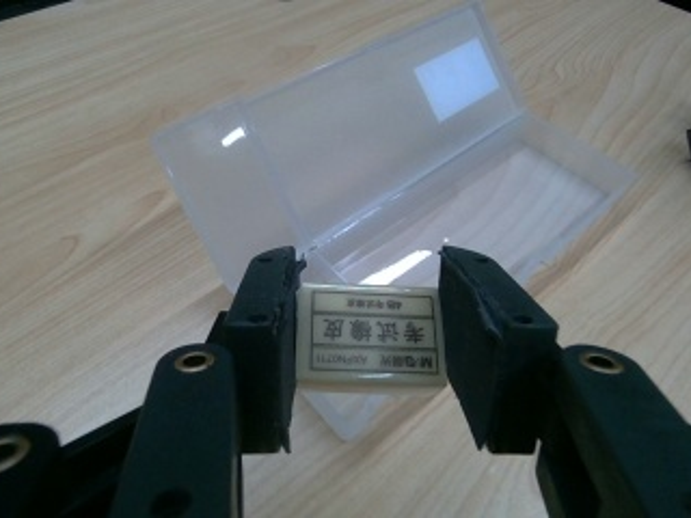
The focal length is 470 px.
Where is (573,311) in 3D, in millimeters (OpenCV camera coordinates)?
(108, 25, 228)

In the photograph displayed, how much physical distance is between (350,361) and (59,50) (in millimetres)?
359

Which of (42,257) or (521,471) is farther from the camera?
(42,257)

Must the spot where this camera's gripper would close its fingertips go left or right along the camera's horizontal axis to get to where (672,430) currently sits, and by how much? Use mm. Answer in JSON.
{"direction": "right", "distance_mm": 36}

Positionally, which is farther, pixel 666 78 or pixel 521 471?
pixel 666 78

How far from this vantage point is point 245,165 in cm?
19.8

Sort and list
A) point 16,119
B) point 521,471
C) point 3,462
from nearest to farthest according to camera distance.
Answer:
1. point 3,462
2. point 521,471
3. point 16,119

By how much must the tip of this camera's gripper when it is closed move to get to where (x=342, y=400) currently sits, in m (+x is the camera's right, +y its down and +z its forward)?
(-0.005, 0.051, 0.080)

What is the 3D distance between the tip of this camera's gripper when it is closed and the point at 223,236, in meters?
0.098

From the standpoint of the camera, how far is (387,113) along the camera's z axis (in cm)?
24.0

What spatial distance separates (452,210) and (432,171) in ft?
0.080

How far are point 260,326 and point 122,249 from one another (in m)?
0.186

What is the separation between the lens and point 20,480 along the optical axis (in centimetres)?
5.1

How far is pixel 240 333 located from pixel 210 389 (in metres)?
0.012

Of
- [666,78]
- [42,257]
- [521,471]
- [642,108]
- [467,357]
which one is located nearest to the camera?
[467,357]

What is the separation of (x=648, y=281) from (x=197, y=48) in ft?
1.074

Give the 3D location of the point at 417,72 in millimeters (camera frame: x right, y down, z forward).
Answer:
(38, -100, 252)

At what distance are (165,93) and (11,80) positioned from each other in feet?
0.350

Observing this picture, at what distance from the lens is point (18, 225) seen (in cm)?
23.4

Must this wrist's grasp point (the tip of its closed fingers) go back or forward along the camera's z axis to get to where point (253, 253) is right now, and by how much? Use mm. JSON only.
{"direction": "forward", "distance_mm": 87}

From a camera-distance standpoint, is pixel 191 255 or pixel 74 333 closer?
pixel 74 333

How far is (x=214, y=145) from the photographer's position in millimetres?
190

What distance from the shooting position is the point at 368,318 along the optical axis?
0.104 metres

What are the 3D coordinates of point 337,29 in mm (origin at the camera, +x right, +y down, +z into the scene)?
(-6, -181, 369)

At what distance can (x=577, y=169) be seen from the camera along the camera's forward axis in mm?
284

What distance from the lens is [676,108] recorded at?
333 millimetres

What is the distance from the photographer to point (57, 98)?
0.297 metres
